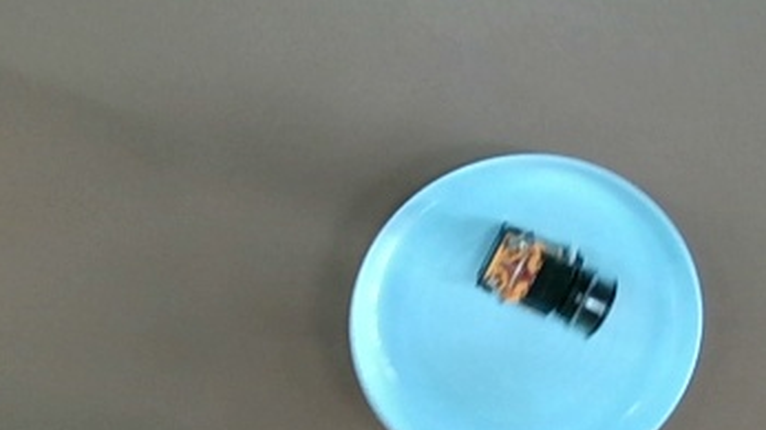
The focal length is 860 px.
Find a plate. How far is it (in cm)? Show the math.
Position in the image: (506, 398)
Edge pixels: (349, 321), (703, 321)
Apparent size = 703 − 349 = 354 px
Physical size ≈ 18.8 cm
Distance = focal length × physical size / apparent size = 860 × 18.8 / 354 = 45.7 cm
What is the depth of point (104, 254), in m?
0.454
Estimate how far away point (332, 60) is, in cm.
43.3
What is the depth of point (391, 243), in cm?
44.5
